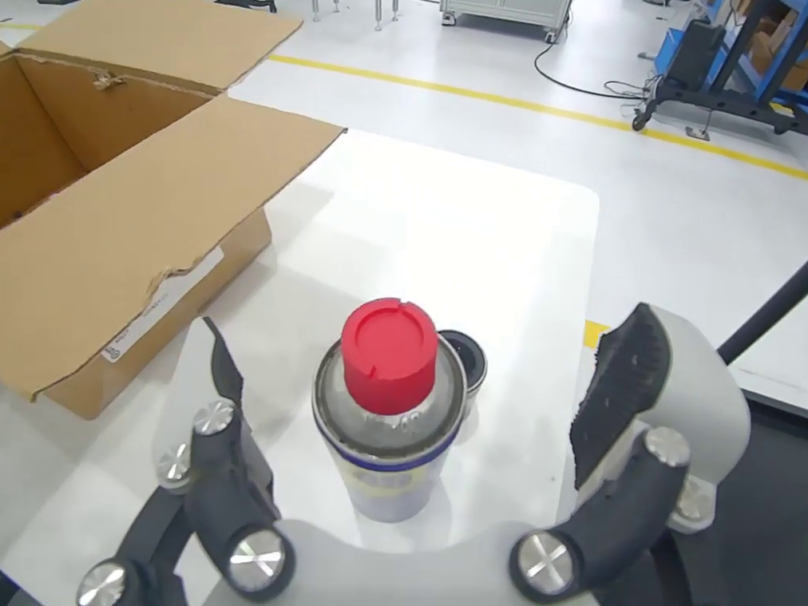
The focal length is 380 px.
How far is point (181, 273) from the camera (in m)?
0.18
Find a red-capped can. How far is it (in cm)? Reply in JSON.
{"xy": [388, 404], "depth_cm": 12.9}
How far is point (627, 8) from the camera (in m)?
3.67
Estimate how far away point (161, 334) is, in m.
0.33
